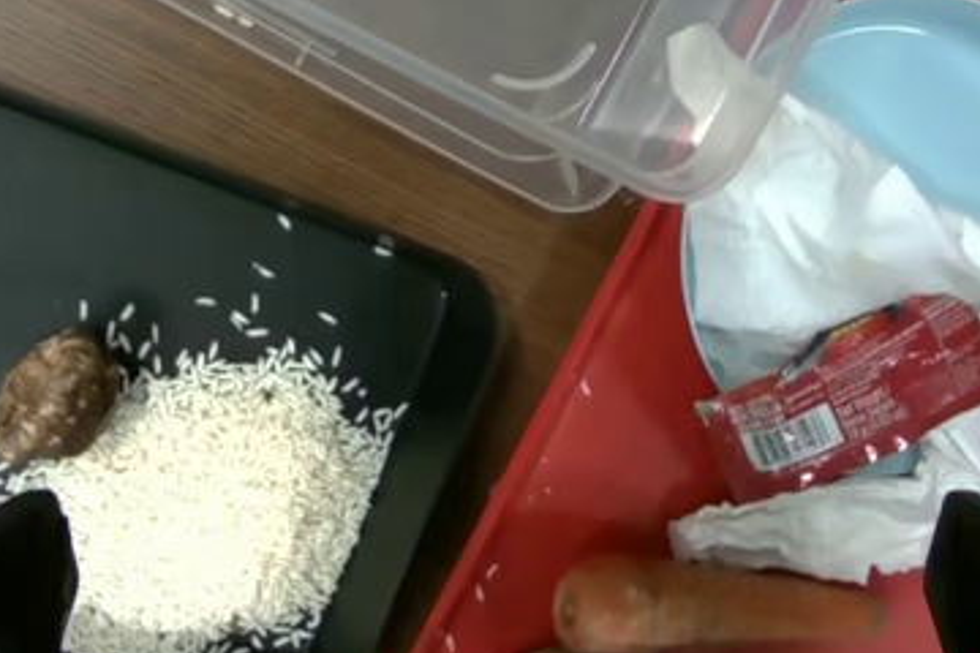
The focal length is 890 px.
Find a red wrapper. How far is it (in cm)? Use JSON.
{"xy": [896, 371], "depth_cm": 30.7}
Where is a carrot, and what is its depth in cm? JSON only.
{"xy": [635, 605], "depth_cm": 30.7}
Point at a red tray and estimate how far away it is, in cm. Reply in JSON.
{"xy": [611, 472], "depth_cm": 33.7}
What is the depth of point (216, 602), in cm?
30.6
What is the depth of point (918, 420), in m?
0.309
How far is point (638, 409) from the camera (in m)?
0.336
